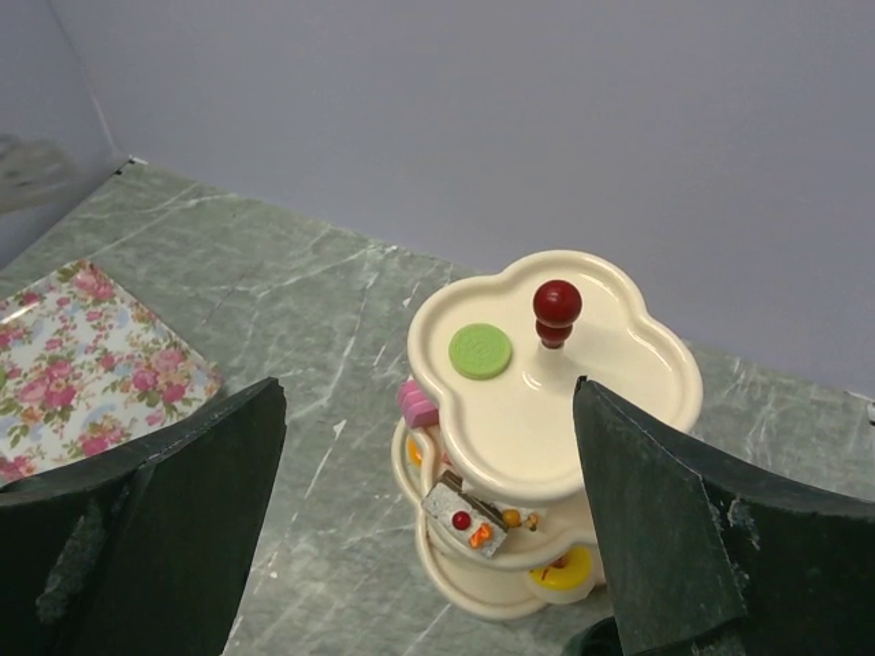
### how far the floral tray located at 96,375 from the green disc located at 481,349
No need to be exact. Reply in plain English.
A straight line from the floral tray located at 96,375 to the green disc located at 481,349 would be 49 cm long.

### Which is farther away in this picture, the floral tray located at 96,375 or the green disc located at 481,349? Reply in plain English.
Of the floral tray located at 96,375 and the green disc located at 481,349, the camera is farther from the floral tray.

### Give me the width of the green disc located at 481,349, please. No need to be exact. Reply in plain English.
The green disc located at 481,349 is roughly 4 cm across.

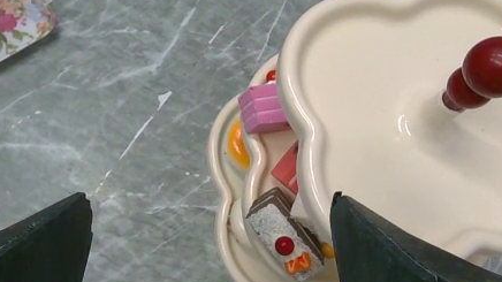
### how far the small cake located at 290,243 from the top tier located at 487,178
No need to be exact. Reply in plain English.
A straight line from the small cake located at 290,243 to the top tier located at 487,178 would be 13 cm long.

### Which is farther away in this picture, the top tier or the small cake located at 290,243? Reply in plain English.
Of the top tier and the small cake located at 290,243, the camera is farther from the small cake.

### Give me the width of the small cake located at 290,243, please. No need to be exact. Reply in plain English.
The small cake located at 290,243 is roughly 3 cm across.

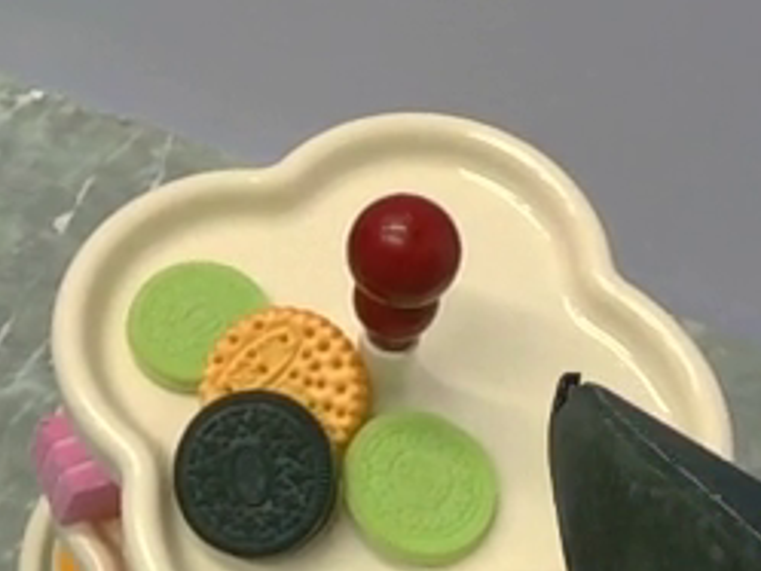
### how far the orange biscuit located at 282,349 from the green biscuit located at 187,303
No need to be exact. Reply in plain English.
A straight line from the orange biscuit located at 282,349 to the green biscuit located at 187,303 would be 4 cm long.

### Give me the width of the green biscuit located at 187,303, please. No need to be exact. Reply in plain English.
The green biscuit located at 187,303 is roughly 4 cm across.

